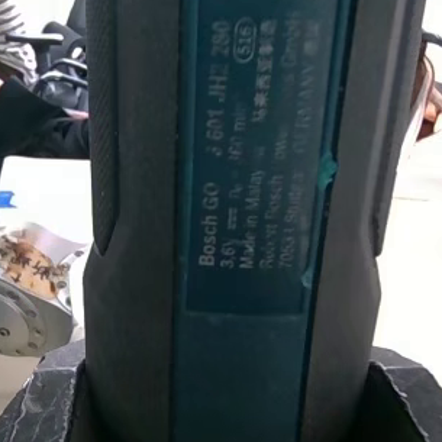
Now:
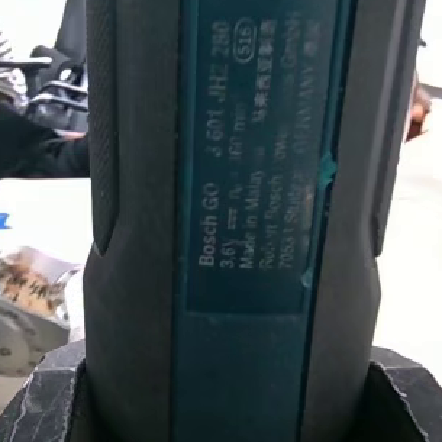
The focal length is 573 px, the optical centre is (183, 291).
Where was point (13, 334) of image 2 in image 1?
[14, 314]
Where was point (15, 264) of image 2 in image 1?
[18, 242]
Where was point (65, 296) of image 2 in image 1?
[69, 279]
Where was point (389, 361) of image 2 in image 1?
on the gripper
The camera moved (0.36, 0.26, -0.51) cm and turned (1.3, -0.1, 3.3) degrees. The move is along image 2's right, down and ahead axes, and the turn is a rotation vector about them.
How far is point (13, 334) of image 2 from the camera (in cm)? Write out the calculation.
Match in image 1: (14, 314)
Lens distortion: small
Without the rotation = (14, 314) rotated by (-1.3, 0.1, -3.3) degrees = (17, 337)
Parallax in x = 17 − 13 = 4 px, too small to triangulate
Depth ≈ 27.0 cm
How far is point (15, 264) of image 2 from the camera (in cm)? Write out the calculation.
Match in image 1: (18, 242)
Lens distortion: small
Without the rotation = (18, 242) rotated by (-1.3, 0.1, -3.3) degrees = (17, 265)
Parallax in x = 17 − 15 = 2 px, too small to triangulate
Depth ≈ 27.7 cm
